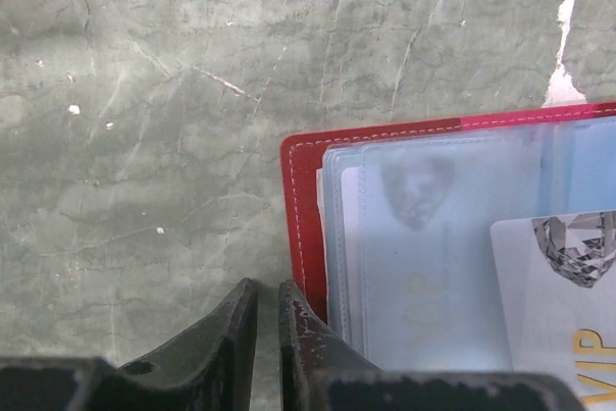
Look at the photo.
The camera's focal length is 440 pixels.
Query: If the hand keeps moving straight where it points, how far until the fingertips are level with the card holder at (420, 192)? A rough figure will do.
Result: 2 cm.
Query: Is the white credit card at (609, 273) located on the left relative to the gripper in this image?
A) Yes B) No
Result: B)
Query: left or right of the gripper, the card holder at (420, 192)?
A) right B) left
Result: A)
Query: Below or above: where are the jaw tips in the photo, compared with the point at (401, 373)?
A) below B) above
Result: B)
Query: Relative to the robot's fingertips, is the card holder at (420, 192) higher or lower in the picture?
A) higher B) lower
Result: A)
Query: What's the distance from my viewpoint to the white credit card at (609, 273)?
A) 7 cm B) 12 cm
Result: B)
